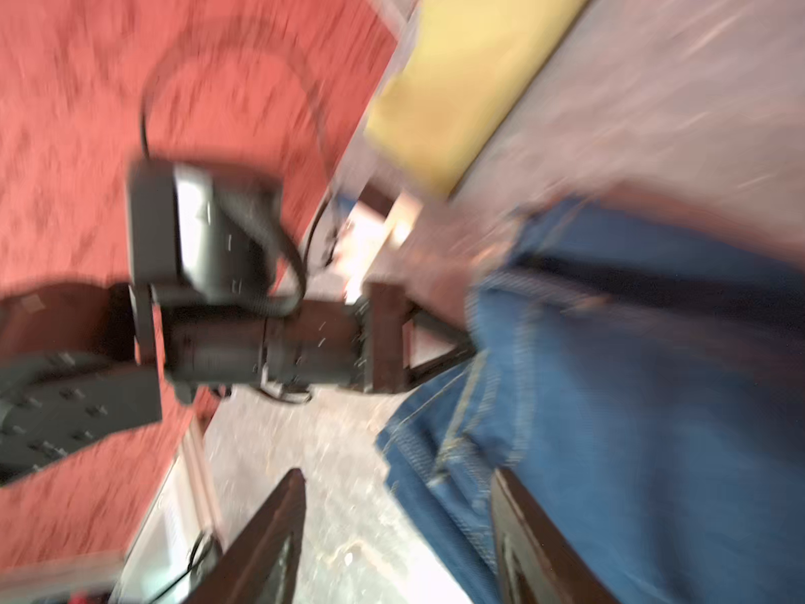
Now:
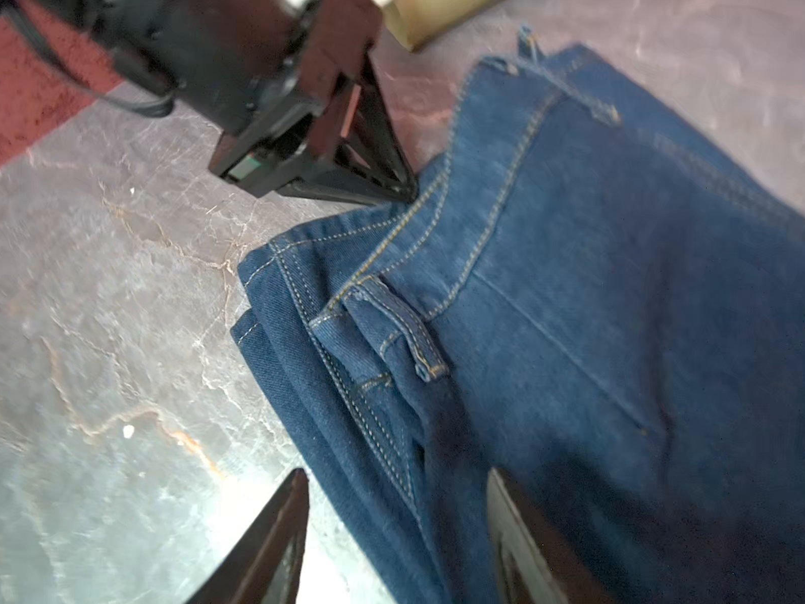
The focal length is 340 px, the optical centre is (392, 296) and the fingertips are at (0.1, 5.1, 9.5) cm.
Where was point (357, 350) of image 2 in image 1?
[463, 506]
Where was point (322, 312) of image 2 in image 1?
[435, 471]
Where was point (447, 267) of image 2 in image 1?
[507, 425]
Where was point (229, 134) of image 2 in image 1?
[345, 387]
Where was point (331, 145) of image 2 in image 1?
[401, 377]
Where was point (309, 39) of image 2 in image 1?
[366, 331]
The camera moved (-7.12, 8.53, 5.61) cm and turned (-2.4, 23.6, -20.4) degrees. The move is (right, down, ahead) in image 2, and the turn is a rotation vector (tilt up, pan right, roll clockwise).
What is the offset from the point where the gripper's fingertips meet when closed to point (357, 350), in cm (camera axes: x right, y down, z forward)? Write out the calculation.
Same point in image 1: (463, 506)
Lens distortion: small, but non-square pixels can throw off triangulation
Estimated depth ≈ 15.8 cm
Right of the camera ≈ -1.6 cm
Down from the camera ≈ 2.3 cm
Offset = (right, down, depth) - fingertips = (-1.6, 2.3, 15.8) - (0.1, 5.1, 9.5) = (-1.7, -2.8, 6.3) cm
If I closed now, would that point be between the fingertips? no
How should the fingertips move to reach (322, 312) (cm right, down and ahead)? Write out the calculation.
Same point in image 1: (435, 471)
Lens distortion: small, but non-square pixels can throw off triangulation
Estimated depth ≈ 16.8 cm
Right of the camera = (x - centre x) · depth / focal length = (322 - 392) · 16.8 / 340 = -3.5 cm
Down from the camera = (y - centre y) · depth / focal length = (312 - 296) · 16.8 / 340 = 0.8 cm
Offset = (right, down, depth) - fingertips = (-3.5, 0.8, 16.8) - (0.1, 5.1, 9.5) = (-3.6, -4.3, 7.3) cm
If I closed now, would that point be between the fingertips? no
